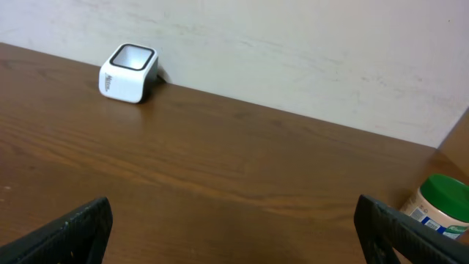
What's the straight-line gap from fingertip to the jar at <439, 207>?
33 centimetres, roughly.

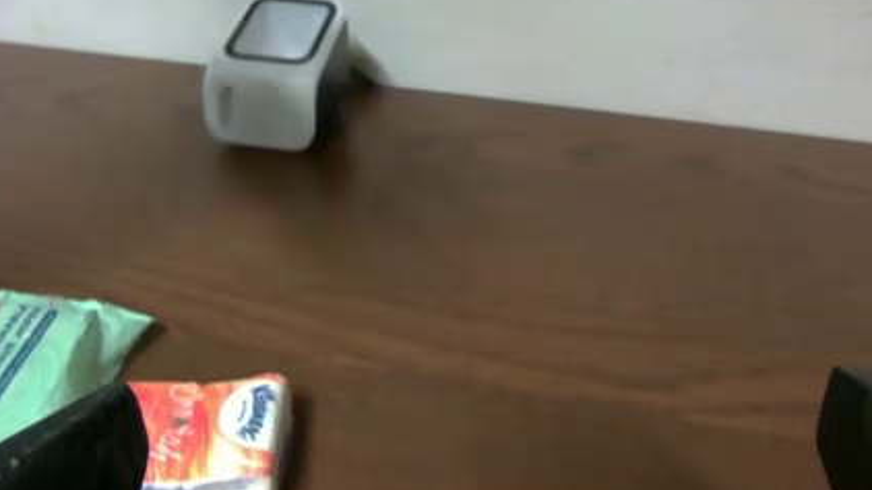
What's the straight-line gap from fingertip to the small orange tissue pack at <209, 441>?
19 centimetres, roughly.

